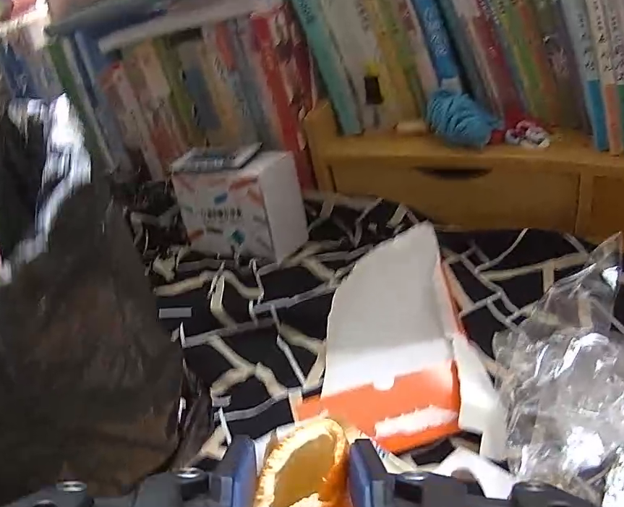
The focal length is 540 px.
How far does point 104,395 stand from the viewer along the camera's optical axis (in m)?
0.17

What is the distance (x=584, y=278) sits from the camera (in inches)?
15.76

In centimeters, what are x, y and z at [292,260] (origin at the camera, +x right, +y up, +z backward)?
(-1.8, -0.6, -49.9)

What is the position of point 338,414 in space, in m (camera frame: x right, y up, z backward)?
(0.016, -0.099, -0.321)

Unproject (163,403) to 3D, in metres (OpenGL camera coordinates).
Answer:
(-0.061, -0.061, -0.209)

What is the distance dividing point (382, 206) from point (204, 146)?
198 mm

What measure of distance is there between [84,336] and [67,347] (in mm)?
11

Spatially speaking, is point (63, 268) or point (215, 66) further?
point (215, 66)

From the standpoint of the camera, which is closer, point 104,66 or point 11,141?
point 11,141

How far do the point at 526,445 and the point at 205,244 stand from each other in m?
0.37

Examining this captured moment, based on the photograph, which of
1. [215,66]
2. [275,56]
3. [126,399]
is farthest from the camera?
[215,66]

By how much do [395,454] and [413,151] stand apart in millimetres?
264

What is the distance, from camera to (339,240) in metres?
0.52

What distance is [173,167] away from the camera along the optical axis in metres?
0.51

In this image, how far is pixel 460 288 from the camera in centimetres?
43.2

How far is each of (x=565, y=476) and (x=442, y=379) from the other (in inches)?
4.15

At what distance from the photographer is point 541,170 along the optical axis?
0.42 m

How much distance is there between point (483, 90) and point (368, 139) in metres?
0.12

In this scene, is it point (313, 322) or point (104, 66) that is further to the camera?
point (104, 66)

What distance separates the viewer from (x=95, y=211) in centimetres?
17.4

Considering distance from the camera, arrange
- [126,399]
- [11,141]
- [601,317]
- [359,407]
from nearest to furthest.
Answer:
1. [126,399]
2. [11,141]
3. [359,407]
4. [601,317]

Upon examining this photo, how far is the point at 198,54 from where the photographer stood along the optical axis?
0.50m

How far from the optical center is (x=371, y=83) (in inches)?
19.01
